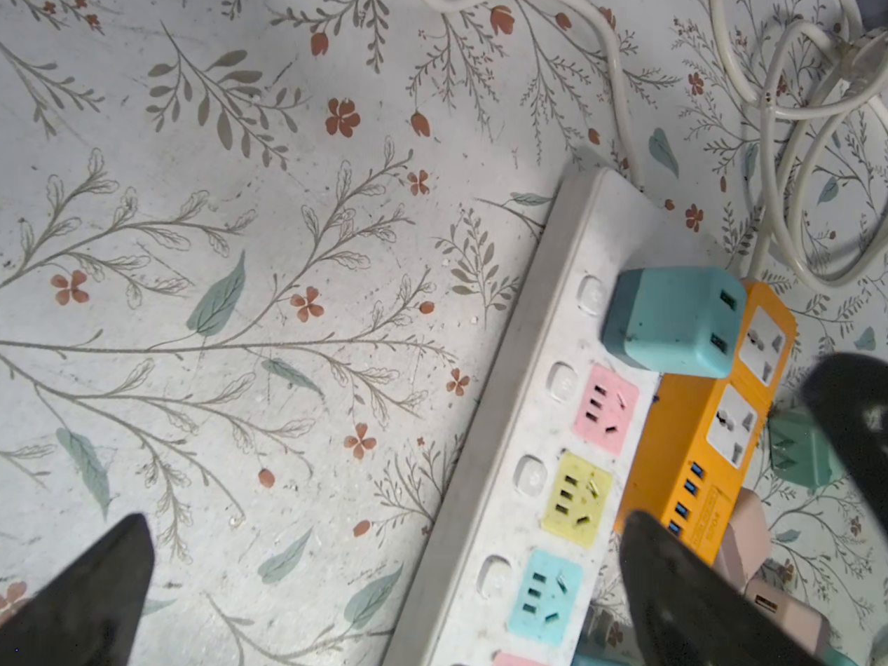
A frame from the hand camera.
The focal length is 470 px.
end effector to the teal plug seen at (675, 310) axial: 0.11 m
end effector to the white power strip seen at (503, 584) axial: 0.06 m
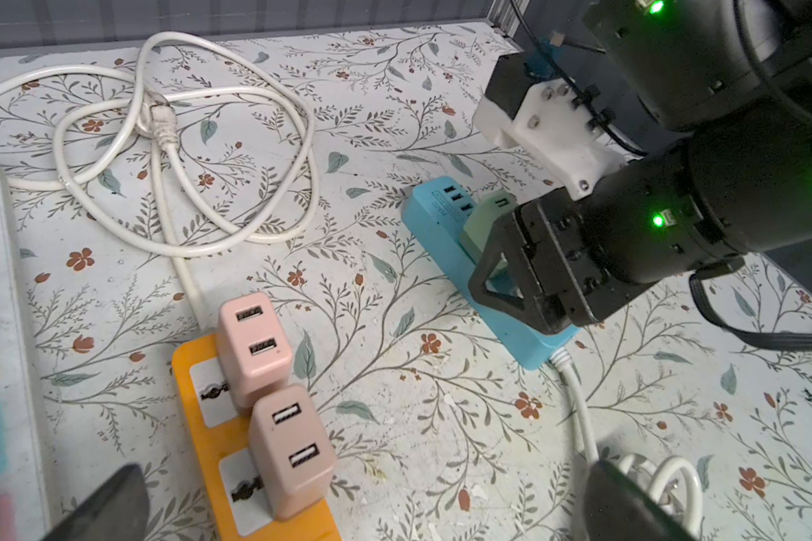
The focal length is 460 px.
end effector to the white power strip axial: 0.07 m
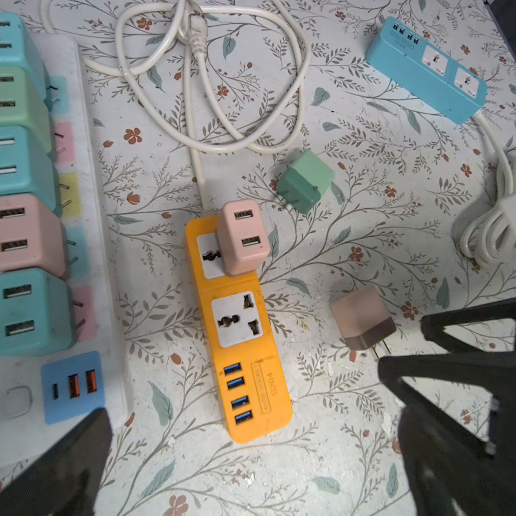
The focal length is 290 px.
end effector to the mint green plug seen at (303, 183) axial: 0.21 m
